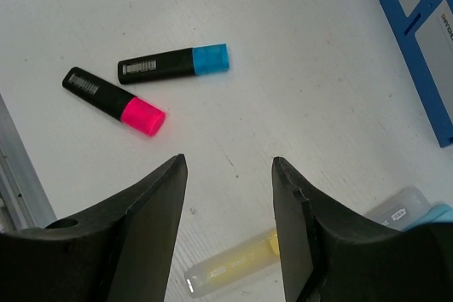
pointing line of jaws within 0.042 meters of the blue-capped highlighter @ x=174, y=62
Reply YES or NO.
NO

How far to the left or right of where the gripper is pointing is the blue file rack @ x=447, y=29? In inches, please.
right by 6.2 inches

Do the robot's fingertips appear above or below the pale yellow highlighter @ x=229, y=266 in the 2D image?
above

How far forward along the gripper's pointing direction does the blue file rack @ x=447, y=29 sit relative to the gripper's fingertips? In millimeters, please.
132 millimeters

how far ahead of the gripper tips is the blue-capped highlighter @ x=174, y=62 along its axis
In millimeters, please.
160 millimeters

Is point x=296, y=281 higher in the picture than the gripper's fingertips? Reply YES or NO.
NO

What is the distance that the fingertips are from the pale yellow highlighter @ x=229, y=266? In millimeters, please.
151 millimeters

